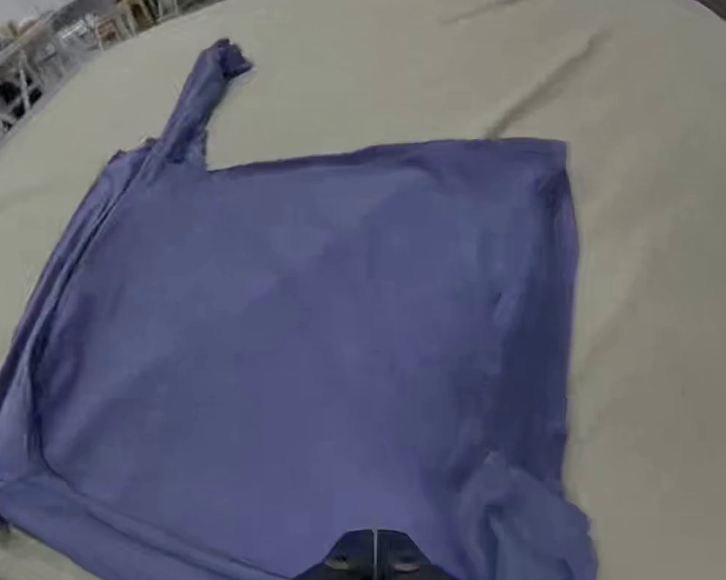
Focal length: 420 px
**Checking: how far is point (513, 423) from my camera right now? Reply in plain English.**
The distance between the lens and point (513, 423) is 0.206 m.

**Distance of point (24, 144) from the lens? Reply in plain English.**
The range from the camera to point (24, 144) is 0.787 m.

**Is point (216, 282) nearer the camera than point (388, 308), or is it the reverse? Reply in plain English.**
Depth-wise, of point (216, 282) and point (388, 308), the nearer is point (388, 308).

